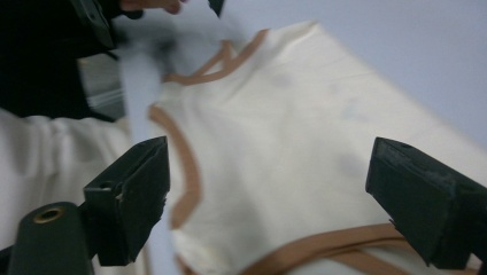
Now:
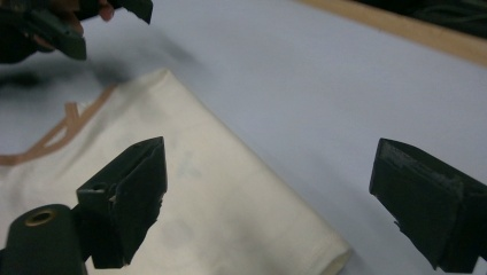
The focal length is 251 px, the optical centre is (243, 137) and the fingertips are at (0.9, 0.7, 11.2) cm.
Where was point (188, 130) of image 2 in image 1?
[347, 79]
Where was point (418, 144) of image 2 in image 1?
out of view
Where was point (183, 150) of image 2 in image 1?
[344, 97]
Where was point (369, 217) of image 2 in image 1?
out of view
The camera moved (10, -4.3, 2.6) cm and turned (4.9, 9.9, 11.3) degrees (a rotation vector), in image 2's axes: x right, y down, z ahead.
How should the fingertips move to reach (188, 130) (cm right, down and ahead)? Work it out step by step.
Same point in image 1: (347, 79)
Lens distortion: small
With the camera's turn undone = (347, 79) rotated by (-4.9, -9.9, -11.3) degrees = (288, 90)
Disparity in x = 288 − 188 = 100 px
Pixels from centre = 288 − 243 = 45 px
Depth = (focal length × move right − pixels from centre × move ahead) ÷ disparity = (251 × 10 − 45 × 2.6) ÷ 100 = (2510 − 117) ÷ 100 = 2393 ÷ 100 = 23.9 cm
Right of the camera = (x − centre x) × depth ÷ focal length = (188 − 243) × 23.9 ÷ 251 = -5.2 cm
Down from the camera = (y − centre y) × depth ÷ focal length = (130 − 137) × 23.9 ÷ 251 = -0.7 cm
From the fingertips = (right, down, depth) − fingertips = (-5.2, -0.7, 23.9) − (0.9, 0.7, 11.2) = (-6.1, -1.4, 12.7) cm
Between the fingers? no
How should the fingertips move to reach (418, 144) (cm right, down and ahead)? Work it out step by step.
Same point in image 1: out of view, so can't triangulate
Depth by eye ≈ 20.1 cm
Right of the camera ≈ 14.2 cm
Down from the camera ≈ 0.6 cm
From the fingertips = (right, down, depth) − fingertips = (14.2, 0.6, 20.1) − (0.9, 0.7, 11.2) = (13.3, -0.1, 8.9) cm
Between the fingers? no
